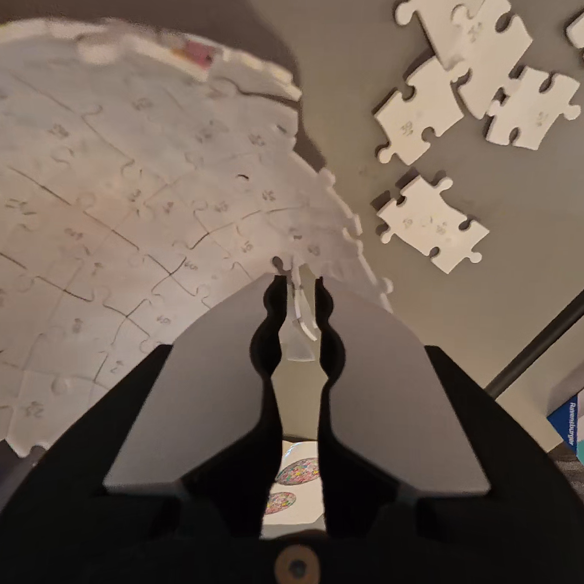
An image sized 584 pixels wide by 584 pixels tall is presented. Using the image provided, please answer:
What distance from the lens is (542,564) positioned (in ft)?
0.166

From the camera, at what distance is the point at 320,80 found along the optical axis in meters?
0.135

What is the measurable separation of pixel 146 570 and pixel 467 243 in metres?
0.186

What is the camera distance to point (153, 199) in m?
0.138

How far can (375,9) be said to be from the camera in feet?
0.412

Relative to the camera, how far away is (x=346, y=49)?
0.430 ft

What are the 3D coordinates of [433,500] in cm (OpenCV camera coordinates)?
(2.4, 3.5, 5.9)

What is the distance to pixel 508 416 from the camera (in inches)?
2.90

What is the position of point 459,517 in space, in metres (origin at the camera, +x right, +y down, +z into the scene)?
(0.027, 0.036, 0.057)

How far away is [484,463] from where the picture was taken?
2.54 inches

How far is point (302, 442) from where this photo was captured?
0.282m

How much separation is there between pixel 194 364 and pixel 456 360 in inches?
8.63

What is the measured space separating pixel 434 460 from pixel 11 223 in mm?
130

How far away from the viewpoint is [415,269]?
0.645 ft

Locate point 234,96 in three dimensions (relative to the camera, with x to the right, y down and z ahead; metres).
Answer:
(-0.014, -0.048, 0.097)
